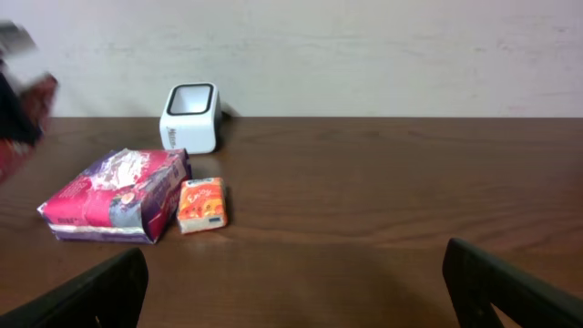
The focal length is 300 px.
For the orange bar wrapper to be centred across the width of the image, it must move to the right.
As seen in the photo, from the gripper the box @ (114, 205) is off to the left.
